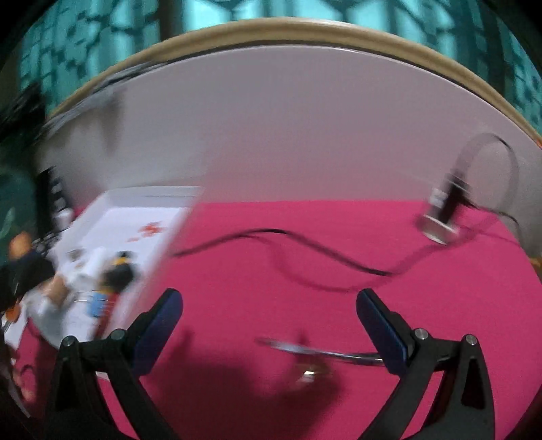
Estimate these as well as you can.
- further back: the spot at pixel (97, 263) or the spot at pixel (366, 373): the spot at pixel (97, 263)
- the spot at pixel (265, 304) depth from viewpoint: 21.1 cm
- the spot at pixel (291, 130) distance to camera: 28.4 cm
